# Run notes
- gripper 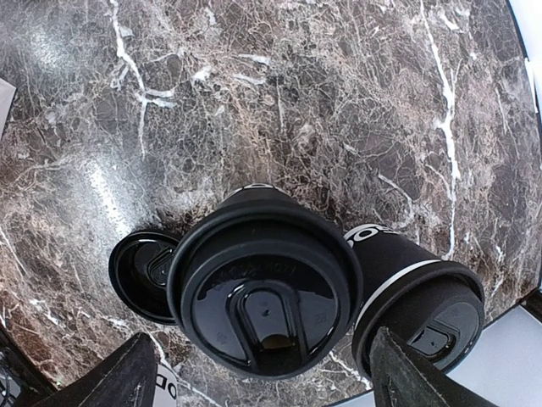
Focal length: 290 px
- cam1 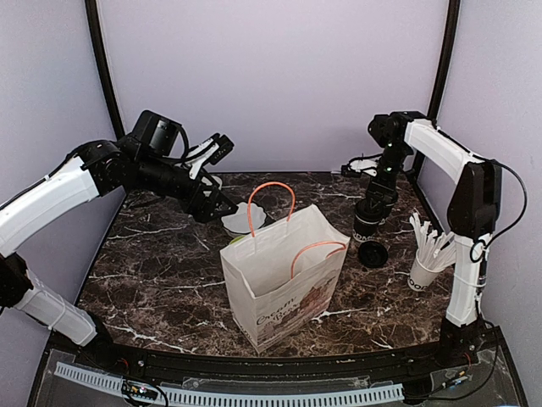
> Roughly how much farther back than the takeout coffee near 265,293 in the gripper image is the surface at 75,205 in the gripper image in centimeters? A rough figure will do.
11 cm
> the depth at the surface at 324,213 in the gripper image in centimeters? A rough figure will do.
23 cm
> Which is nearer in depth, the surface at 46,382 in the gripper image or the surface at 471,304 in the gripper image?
the surface at 471,304 in the gripper image
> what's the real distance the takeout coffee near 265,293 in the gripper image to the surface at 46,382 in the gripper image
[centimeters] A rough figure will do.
42 cm
